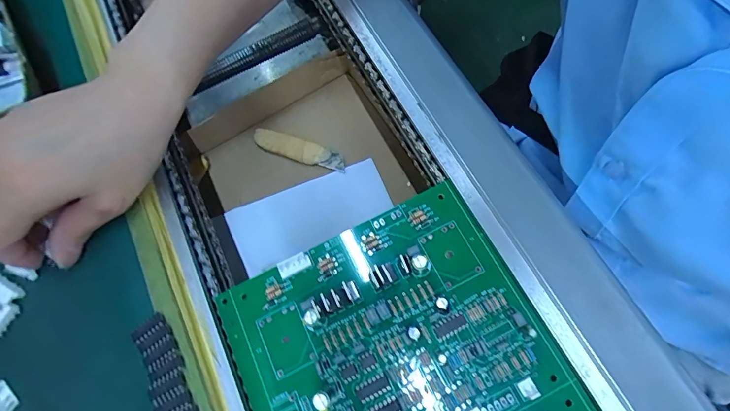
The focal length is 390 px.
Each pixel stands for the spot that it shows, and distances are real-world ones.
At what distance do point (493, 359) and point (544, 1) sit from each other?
4.502 feet

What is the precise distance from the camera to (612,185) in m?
0.23

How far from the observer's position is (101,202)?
221 millimetres

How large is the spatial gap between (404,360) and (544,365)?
0.08 meters

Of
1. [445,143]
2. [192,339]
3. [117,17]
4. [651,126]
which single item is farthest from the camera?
[117,17]

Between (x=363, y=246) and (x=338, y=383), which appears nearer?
(x=338, y=383)

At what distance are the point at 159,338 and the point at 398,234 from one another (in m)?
0.15

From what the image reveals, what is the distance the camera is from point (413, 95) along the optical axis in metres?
0.27

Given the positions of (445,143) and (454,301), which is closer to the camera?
(454,301)

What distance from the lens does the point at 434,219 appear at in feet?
0.80

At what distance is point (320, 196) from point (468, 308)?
18.9 centimetres

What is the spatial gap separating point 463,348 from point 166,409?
0.528ft

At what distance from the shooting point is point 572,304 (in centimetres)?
20.7

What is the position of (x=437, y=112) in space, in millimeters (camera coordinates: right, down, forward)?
(49, -63, 261)

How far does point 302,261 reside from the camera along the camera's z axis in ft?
0.78

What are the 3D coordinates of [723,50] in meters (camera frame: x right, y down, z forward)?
(0.142, -0.061, 0.154)

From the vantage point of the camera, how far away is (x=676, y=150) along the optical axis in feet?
0.65

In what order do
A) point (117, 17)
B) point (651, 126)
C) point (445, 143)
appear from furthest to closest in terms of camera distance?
point (117, 17) > point (445, 143) > point (651, 126)

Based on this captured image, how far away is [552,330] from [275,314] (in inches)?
6.18

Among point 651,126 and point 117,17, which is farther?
point 117,17

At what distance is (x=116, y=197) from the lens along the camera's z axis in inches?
8.84

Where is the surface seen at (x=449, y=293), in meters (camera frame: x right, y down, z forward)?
(0.049, 0.051, 0.227)

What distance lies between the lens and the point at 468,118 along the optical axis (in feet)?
0.85
